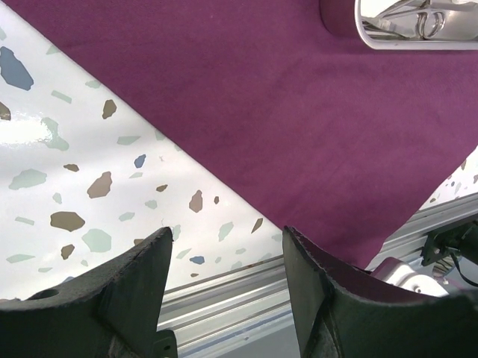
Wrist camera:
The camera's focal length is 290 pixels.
Question: how much left or right till im lined up with the cloth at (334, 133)
In cm, please.
Answer: Right 9.5 centimeters

Question: Camera-to-cloth range (cm)?
Answer: About 27.5 centimeters

